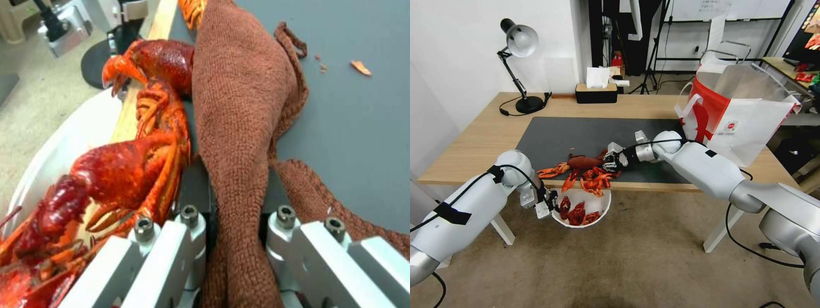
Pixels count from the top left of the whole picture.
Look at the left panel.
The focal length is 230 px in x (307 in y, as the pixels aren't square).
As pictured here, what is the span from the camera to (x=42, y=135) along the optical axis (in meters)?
1.05

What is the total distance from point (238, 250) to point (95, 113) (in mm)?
246

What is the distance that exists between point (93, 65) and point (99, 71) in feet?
0.24

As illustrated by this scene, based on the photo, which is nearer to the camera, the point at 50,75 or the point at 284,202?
the point at 284,202

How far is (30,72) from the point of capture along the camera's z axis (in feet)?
4.22

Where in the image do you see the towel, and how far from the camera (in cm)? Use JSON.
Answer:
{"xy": [241, 106], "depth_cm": 11.9}

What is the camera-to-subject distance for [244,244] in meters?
0.09

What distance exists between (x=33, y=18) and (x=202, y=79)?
2.02 meters

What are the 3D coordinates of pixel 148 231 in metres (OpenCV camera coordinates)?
(-0.021, 0.021, 0.085)

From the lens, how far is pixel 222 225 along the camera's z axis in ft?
0.32

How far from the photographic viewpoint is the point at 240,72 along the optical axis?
13.0cm

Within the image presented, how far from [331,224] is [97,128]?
0.26 meters

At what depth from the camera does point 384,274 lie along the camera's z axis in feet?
0.22

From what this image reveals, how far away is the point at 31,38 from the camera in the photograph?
1467mm

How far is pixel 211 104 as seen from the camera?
0.12m

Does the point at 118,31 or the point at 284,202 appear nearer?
the point at 284,202

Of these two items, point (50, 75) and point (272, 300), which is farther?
point (50, 75)

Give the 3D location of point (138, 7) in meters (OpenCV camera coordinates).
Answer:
(-0.070, -0.117, 0.245)
